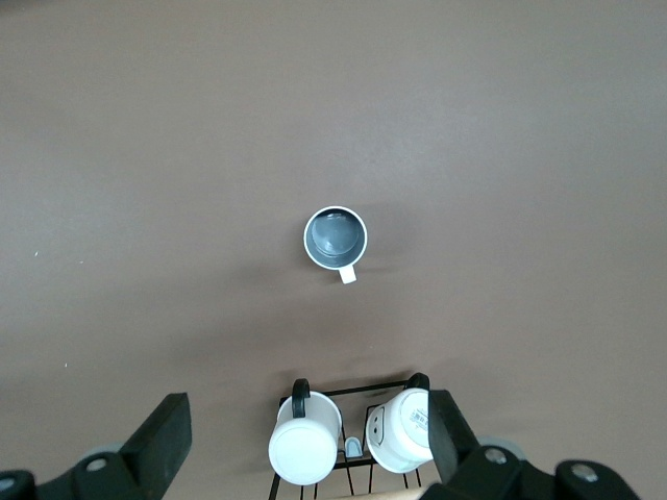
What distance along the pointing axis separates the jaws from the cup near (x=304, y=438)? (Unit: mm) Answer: About 324 millimeters.
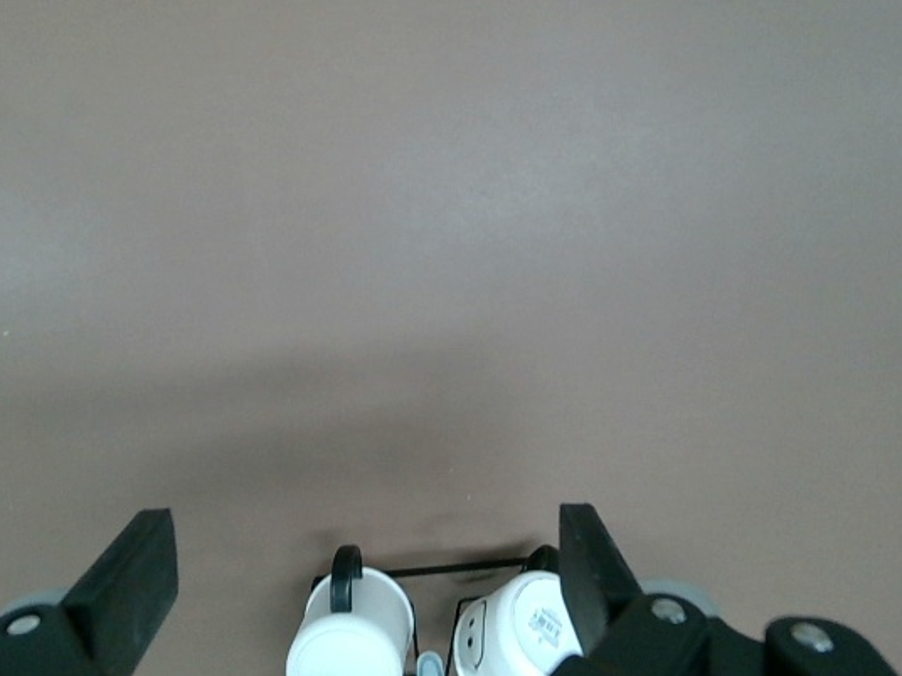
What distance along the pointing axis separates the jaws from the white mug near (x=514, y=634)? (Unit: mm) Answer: About 291 millimeters.
